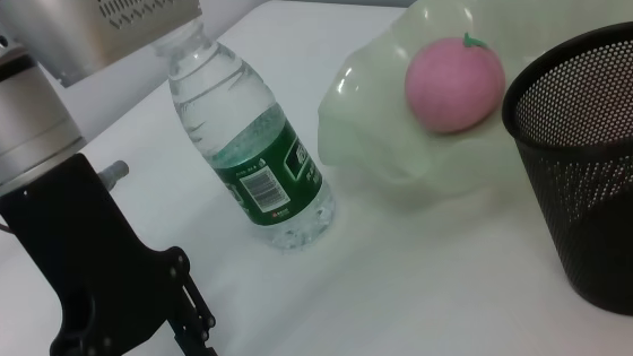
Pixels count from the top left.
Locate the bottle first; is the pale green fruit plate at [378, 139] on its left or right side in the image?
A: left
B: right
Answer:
B
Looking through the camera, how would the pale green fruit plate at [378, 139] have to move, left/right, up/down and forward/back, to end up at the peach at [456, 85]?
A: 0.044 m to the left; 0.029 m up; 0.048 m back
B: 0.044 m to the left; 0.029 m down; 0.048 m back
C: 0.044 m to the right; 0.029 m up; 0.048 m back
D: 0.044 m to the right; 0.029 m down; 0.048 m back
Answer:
C
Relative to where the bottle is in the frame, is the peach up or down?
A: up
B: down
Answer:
A
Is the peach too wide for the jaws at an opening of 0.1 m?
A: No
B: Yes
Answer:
A
